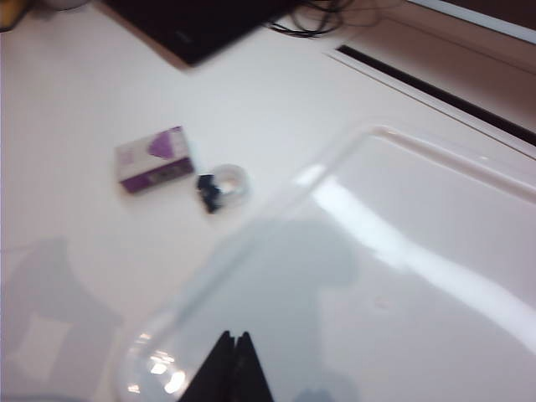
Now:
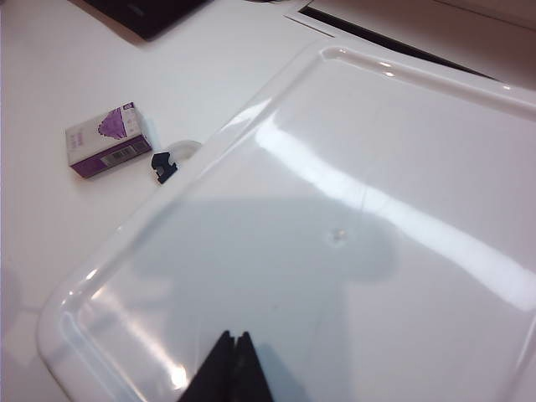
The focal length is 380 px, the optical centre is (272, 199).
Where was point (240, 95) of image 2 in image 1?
[280, 125]
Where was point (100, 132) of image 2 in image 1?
[148, 152]
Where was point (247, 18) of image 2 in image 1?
[287, 52]
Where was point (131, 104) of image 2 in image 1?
[178, 127]
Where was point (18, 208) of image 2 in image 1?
[66, 218]
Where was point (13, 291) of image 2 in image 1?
[61, 297]
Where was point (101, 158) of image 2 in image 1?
[149, 176]
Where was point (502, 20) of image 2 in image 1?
[530, 72]
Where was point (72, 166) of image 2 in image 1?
[121, 182]
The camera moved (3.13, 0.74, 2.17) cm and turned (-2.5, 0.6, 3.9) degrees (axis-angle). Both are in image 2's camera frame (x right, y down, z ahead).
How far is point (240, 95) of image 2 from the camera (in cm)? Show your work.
Same point in image 1: (280, 125)
Lens distortion: small
Without the rotation = (280, 125) rotated by (2.5, -0.6, -3.9) degrees = (270, 107)
Disparity in x = 270 - 240 = 30 px
Pixels from centre = 270 - 272 = -2 px
Depth = (focal length * move right - pixels from centre * move ahead) / disparity = (380 * 3.13 - (-2) * 2.17) / 30 = (1189.4 - (-4.34)) / 30 = 1193.74 / 30 = 39.8 cm
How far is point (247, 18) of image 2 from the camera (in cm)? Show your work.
Same point in image 1: (287, 52)
Lens distortion: small
Without the rotation = (287, 52) rotated by (2.5, -0.6, -3.9) degrees = (272, 32)
Disparity in x = 272 - 247 = 25 px
Pixels from centre = 272 - 272 = 0 px
Depth = (focal length * move right - pixels from centre * move ahead) / disparity = (380 * 3.13 - 0 * 2.17) / 25 = (1189.4 - 0) / 25 = 1189.4 / 25 = 47.6 cm
